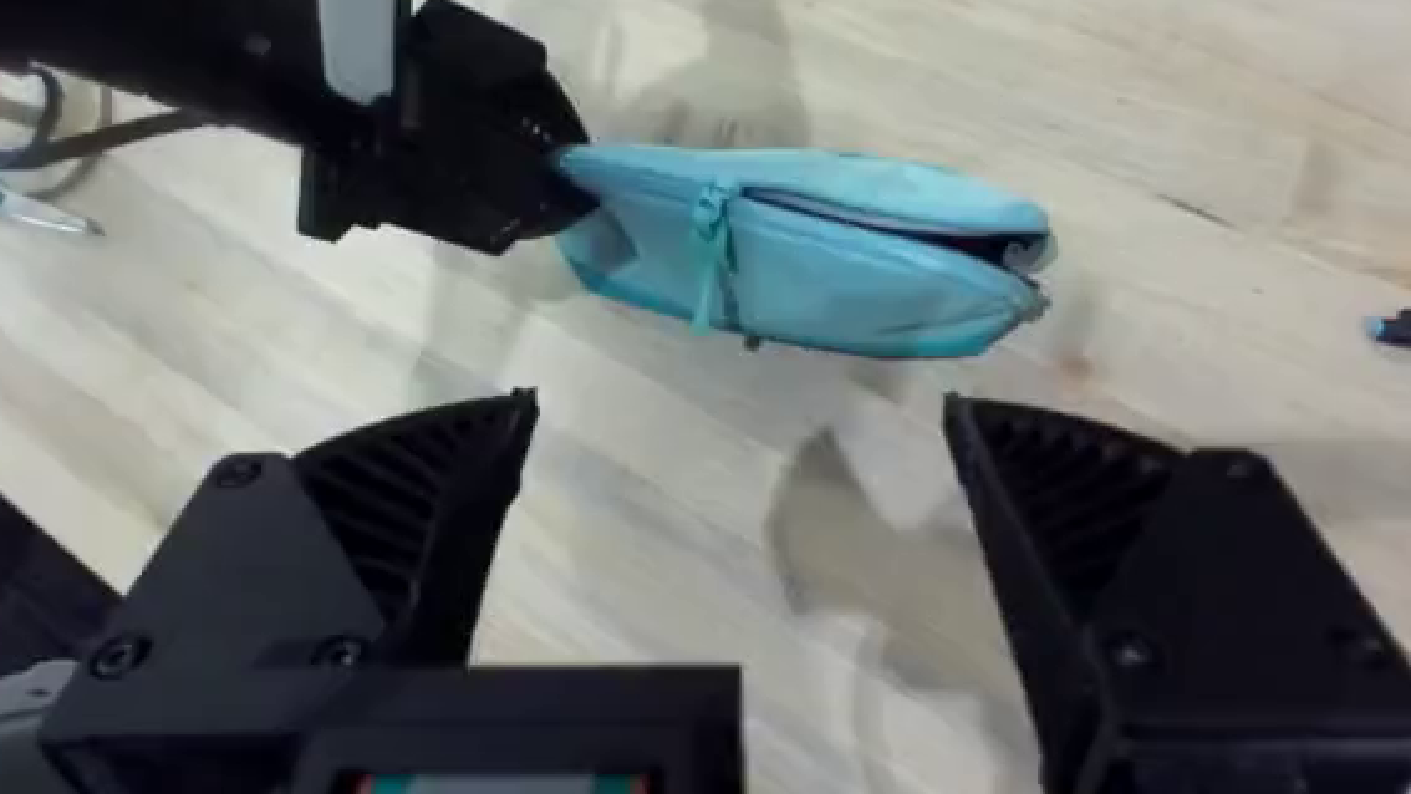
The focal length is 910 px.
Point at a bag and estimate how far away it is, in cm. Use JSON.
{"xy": [822, 250], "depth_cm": 35.5}
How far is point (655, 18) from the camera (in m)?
0.491
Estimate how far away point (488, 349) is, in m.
0.496
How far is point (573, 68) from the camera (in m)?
0.503
